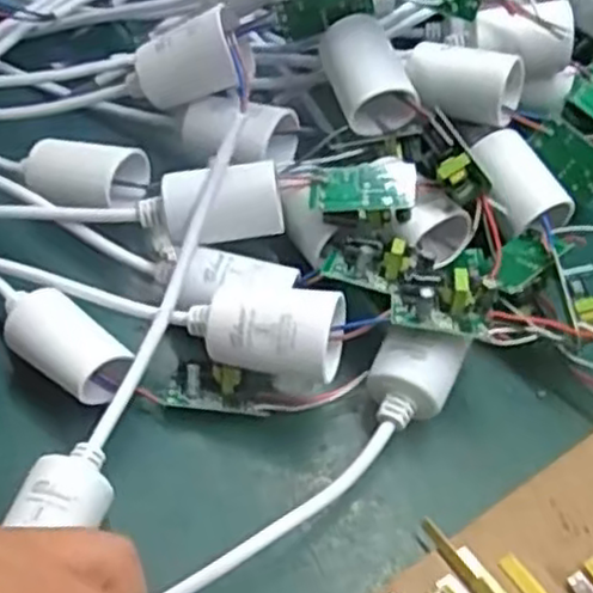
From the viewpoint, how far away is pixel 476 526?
0.922 ft

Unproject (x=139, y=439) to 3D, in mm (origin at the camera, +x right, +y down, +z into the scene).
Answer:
(-56, 51, 297)

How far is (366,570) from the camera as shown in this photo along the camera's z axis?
274mm

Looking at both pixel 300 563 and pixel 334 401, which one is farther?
pixel 334 401

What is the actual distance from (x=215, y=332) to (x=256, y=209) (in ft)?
0.19

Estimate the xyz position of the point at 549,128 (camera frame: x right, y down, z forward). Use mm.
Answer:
(104, -68, 363)

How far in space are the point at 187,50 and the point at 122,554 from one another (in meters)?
0.20

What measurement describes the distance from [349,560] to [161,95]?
0.21 meters

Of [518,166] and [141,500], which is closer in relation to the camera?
[141,500]

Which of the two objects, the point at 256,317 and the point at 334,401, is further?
the point at 334,401

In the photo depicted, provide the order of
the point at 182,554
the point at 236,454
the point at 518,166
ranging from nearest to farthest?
the point at 182,554 < the point at 236,454 < the point at 518,166

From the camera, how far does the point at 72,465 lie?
0.27m

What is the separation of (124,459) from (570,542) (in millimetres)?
153

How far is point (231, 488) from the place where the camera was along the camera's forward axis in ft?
0.96

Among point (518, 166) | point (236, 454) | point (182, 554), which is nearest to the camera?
point (182, 554)

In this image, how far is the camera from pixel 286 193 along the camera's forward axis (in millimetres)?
341

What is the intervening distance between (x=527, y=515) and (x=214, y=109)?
0.666 ft

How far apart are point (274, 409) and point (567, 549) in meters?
0.11

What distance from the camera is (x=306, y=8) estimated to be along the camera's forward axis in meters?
0.35

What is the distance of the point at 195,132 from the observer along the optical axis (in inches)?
14.49

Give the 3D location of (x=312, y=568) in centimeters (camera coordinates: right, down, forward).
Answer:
(0.5, 9.0, 27.4)

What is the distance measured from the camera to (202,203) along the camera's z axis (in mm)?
310

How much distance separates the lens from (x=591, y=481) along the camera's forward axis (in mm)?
295
